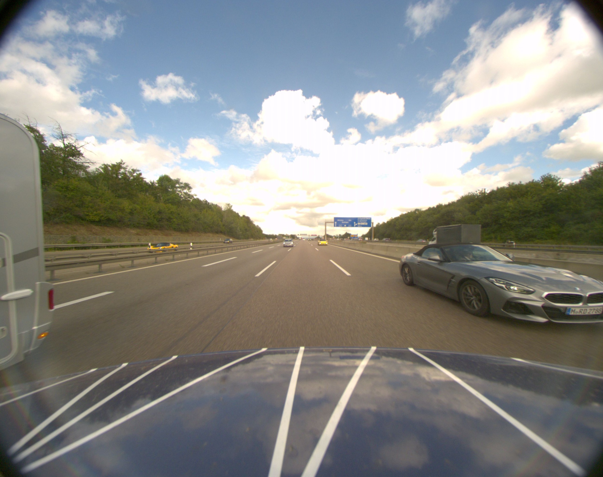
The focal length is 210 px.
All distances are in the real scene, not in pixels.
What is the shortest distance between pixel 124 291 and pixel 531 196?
79.0 metres

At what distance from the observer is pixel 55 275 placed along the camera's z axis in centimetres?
238

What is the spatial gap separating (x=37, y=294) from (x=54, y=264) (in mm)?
337

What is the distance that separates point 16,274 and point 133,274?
34.5 feet

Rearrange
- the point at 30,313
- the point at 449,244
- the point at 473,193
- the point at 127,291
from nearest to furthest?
the point at 30,313 < the point at 127,291 < the point at 449,244 < the point at 473,193

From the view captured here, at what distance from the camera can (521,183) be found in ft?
206

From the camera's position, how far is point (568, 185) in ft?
167

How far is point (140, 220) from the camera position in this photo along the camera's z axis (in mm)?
38313

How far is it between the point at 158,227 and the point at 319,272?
4539cm

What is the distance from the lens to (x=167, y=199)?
189 feet

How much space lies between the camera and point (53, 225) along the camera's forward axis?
2.36 metres

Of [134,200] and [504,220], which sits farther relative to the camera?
[504,220]

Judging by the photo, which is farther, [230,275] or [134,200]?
[134,200]

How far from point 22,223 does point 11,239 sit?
0.54 feet

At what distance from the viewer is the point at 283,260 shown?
1581 centimetres

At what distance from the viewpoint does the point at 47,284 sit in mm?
2260

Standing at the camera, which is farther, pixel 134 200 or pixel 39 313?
pixel 134 200

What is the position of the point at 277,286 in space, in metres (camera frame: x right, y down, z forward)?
(-0.86, 1.57, 7.35)

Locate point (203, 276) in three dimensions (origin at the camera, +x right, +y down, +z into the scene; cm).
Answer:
(-461, 163, 981)

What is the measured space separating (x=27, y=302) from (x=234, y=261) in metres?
13.9

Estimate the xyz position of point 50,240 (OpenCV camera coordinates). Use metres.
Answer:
(-2.77, -0.01, 2.33)

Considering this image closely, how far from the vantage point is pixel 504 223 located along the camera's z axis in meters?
53.0

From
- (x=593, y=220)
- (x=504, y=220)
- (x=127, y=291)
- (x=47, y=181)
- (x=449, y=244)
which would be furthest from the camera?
(x=504, y=220)
